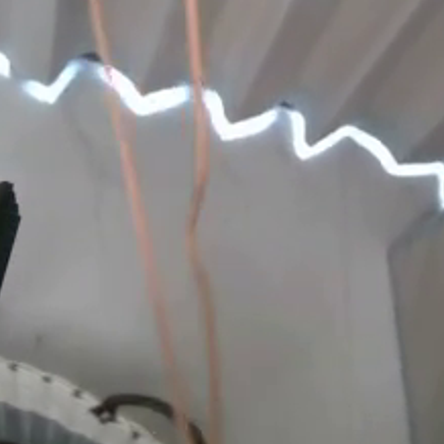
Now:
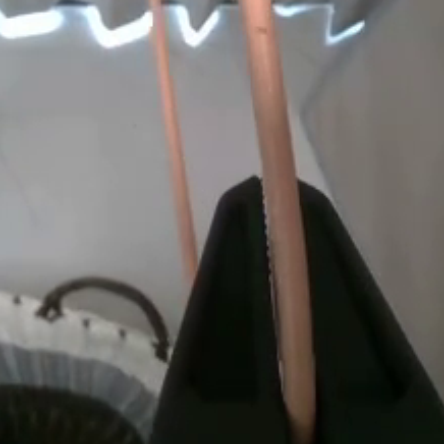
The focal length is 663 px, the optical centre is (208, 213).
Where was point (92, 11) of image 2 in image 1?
[217, 100]
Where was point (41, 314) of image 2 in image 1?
[96, 412]
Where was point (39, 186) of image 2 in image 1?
[122, 254]
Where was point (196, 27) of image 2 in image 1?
[310, 141]
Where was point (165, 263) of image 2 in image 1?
[218, 365]
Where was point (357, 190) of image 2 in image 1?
[425, 347]
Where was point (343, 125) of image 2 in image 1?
[428, 278]
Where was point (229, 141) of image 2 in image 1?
[312, 260]
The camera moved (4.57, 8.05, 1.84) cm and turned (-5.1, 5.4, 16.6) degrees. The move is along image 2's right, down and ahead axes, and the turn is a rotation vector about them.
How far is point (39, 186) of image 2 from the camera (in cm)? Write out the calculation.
In image 1: (122, 254)
Lens distortion: small
Without the rotation = (122, 254) rotated by (5.1, -5.4, -16.6) degrees = (66, 228)
Shift in y = 228 − 186 = 42 px
Pixels from centre = 228 − 213 = 15 px
Depth = (focal length × move down − pixels from centre × move ahead) / shift = (663 × 8.05 − 15 × 1.84) / 42 = (5337.15 − 27.6) / 42 = 5309.55 / 42 = 126.4 cm
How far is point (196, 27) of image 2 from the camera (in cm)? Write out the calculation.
In image 1: (310, 141)
Lens distortion: small
Without the rotation = (310, 141) rotated by (5.1, -5.4, -16.6) degrees = (215, 65)
Shift in y = 65 − 27 = 38 px
Pixels from centre = 65 − 213 = -148 px
Depth = (focal length × move down − pixels from centre × move ahead) / shift = (663 × 8.05 − (-148) × 1.84) / 38 = (5337.15 − (-272.32)) / 38 = 5609.47 / 38 = 147.6 cm
